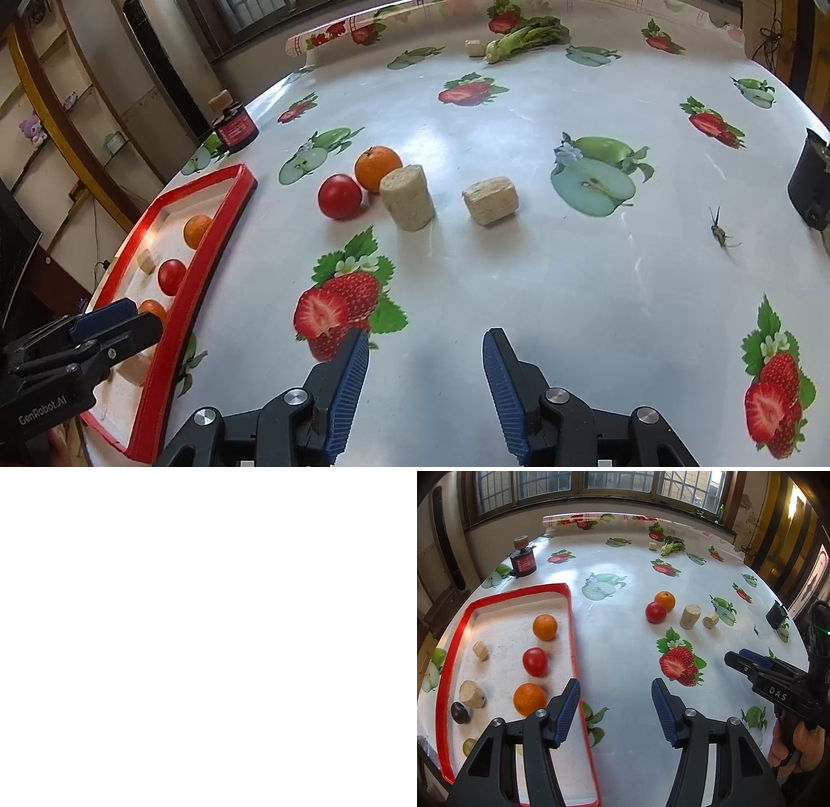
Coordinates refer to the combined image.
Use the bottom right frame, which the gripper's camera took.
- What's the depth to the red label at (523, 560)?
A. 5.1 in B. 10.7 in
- B.
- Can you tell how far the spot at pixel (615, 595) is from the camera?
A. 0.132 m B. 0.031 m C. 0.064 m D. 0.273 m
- D.
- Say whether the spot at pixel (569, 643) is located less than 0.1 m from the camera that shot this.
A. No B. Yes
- A.
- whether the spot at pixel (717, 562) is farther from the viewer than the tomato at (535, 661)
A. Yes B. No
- A.
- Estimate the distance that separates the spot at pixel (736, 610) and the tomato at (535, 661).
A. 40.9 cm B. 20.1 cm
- A.
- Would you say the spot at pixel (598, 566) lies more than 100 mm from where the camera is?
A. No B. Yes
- B.
